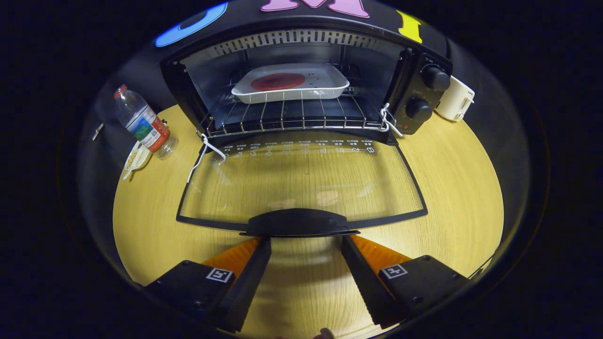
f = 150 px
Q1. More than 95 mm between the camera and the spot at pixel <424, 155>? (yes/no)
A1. yes

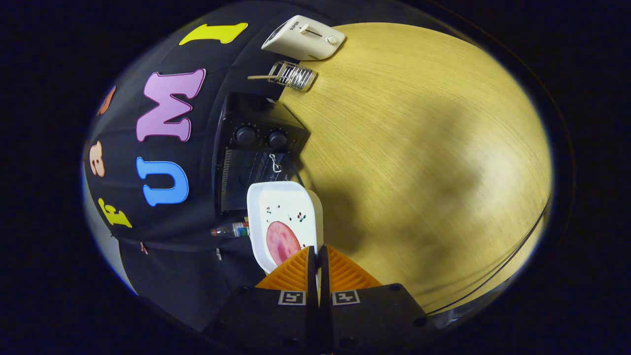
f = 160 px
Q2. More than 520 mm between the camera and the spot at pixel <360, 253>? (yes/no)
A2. no

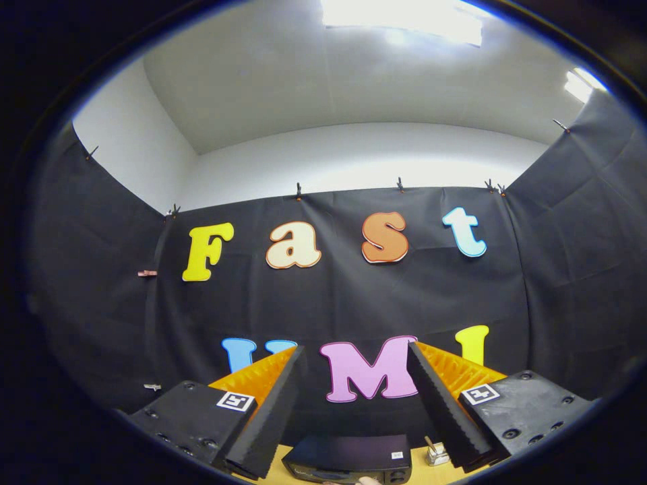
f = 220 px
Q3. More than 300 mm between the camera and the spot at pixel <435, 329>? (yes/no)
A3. yes

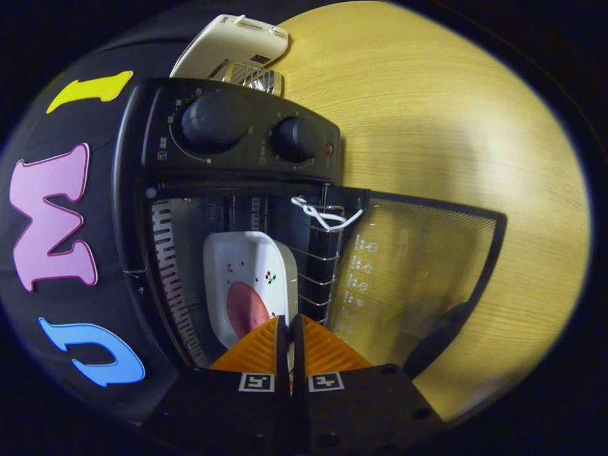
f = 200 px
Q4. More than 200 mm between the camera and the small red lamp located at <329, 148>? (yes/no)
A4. no

